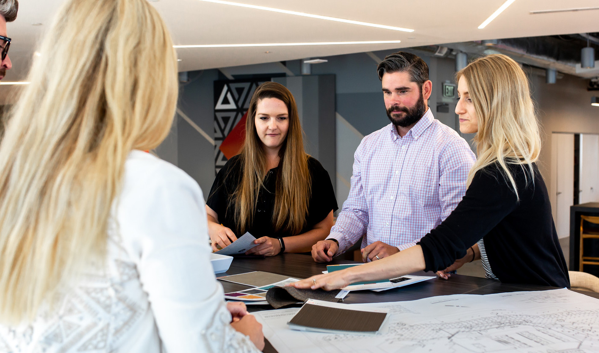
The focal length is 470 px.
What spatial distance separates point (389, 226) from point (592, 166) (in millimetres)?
10794

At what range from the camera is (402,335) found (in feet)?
3.63

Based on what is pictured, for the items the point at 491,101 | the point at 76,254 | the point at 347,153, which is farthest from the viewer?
the point at 347,153

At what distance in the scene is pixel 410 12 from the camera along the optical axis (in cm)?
521

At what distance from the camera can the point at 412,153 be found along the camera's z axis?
2528 mm

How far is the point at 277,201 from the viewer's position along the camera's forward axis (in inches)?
99.4

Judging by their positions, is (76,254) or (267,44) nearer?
(76,254)

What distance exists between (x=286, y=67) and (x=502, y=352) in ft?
25.7

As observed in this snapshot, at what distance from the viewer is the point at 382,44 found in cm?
702

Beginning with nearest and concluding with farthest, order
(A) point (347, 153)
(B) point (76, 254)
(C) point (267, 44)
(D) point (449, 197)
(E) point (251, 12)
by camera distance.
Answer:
(B) point (76, 254), (D) point (449, 197), (E) point (251, 12), (C) point (267, 44), (A) point (347, 153)

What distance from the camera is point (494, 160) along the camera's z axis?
5.21 ft

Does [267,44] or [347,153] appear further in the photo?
[347,153]

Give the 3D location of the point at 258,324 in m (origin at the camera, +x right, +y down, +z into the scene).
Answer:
(-0.08, 0.30, 0.97)

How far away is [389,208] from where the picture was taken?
8.25 ft

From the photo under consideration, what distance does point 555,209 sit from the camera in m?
9.87

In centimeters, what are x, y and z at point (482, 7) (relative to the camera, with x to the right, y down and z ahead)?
(195, -180, 502)

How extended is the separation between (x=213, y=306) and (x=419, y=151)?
198cm

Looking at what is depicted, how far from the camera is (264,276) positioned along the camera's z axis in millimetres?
1754

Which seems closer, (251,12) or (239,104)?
(251,12)

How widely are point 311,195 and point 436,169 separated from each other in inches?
26.9

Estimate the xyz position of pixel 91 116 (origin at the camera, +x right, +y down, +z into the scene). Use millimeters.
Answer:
(-318, -92, 717)

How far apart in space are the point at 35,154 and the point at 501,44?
7.45 m

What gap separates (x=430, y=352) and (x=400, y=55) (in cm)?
196
